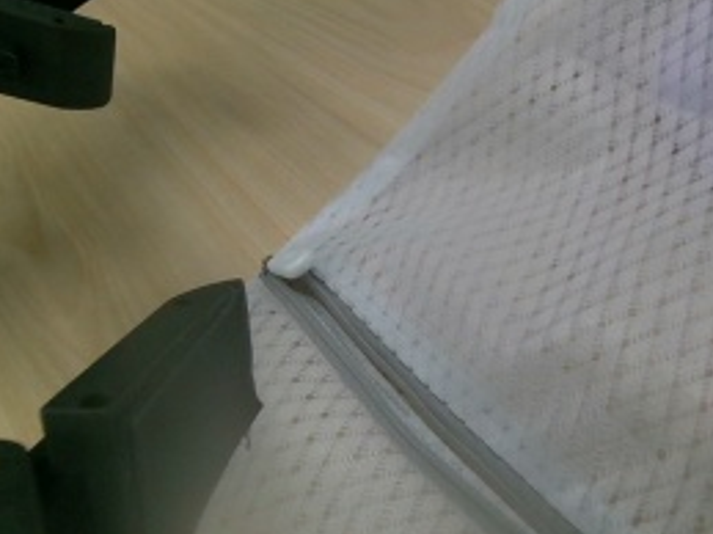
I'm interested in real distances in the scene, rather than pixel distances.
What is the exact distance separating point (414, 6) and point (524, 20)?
8.8 centimetres

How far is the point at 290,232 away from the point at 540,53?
0.336 ft

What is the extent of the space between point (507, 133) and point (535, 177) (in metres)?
0.02

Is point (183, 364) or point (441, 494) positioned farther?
point (441, 494)

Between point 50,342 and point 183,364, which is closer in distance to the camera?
point 183,364

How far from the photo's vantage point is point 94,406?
0.07 metres

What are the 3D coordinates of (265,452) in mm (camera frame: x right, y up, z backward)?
(-25, -52, -173)

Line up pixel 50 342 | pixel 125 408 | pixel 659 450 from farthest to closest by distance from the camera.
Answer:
pixel 50 342 → pixel 659 450 → pixel 125 408

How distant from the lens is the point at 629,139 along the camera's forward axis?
0.537 ft

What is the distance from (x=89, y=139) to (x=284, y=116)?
10.7 cm

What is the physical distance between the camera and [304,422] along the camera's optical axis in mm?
173

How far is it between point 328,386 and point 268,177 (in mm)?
94

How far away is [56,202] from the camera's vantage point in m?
0.28

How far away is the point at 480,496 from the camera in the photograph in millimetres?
136

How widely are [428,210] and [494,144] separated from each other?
29mm

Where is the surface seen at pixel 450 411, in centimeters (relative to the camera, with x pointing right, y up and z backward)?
(2.4, -3.7, -15.3)

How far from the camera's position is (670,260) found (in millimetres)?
141

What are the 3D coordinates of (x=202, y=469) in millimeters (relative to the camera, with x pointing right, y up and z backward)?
(-20, -27, -84)

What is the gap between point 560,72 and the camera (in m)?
0.17

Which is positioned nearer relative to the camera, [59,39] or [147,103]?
[59,39]

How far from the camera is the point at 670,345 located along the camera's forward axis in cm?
13.0

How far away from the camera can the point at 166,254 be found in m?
0.23

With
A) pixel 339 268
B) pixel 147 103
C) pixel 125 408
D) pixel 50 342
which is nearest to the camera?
pixel 125 408
